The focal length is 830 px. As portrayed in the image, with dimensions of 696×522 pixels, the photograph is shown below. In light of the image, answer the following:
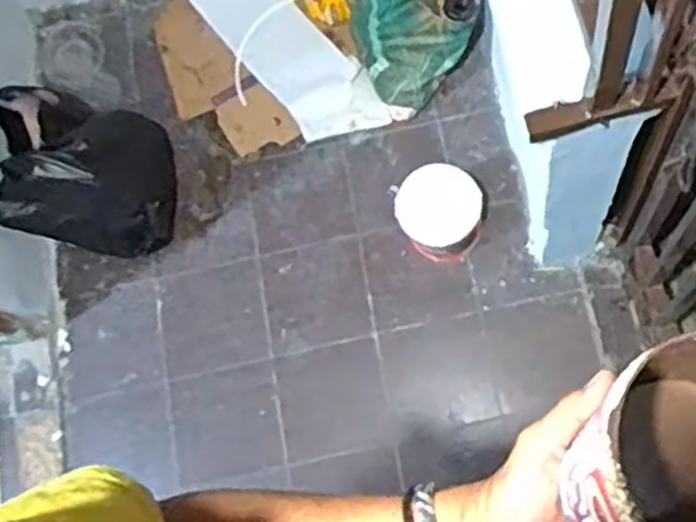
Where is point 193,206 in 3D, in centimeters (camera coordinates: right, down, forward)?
(-35.5, -13.4, 207.3)

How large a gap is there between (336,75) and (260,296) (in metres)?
0.572

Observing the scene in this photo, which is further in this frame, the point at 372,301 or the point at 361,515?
the point at 372,301

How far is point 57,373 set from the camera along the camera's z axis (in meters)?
1.968

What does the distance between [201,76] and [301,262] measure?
535 mm

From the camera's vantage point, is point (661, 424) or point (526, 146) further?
point (526, 146)

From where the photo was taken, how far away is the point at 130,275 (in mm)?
2022

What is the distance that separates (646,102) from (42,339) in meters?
1.435

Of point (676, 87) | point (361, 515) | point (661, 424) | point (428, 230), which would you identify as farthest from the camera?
point (428, 230)

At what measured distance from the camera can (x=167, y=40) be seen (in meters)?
2.163

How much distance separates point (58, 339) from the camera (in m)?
1.981

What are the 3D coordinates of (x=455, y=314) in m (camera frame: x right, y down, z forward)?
(0.255, 0.125, 1.942)

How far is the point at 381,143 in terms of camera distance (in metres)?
2.064

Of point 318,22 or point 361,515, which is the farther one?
point 318,22

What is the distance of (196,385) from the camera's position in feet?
6.482

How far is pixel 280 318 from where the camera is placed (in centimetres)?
200.8

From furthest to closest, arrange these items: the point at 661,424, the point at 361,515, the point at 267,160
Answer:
the point at 267,160, the point at 361,515, the point at 661,424

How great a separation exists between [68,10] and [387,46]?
81.5 cm

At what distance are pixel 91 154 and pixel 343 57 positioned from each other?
642 mm

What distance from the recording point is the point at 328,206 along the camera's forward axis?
205.8 centimetres

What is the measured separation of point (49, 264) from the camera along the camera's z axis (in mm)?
1941

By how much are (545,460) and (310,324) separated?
155.0 centimetres

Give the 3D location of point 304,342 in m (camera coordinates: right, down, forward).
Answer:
(-0.091, 0.185, 1.987)
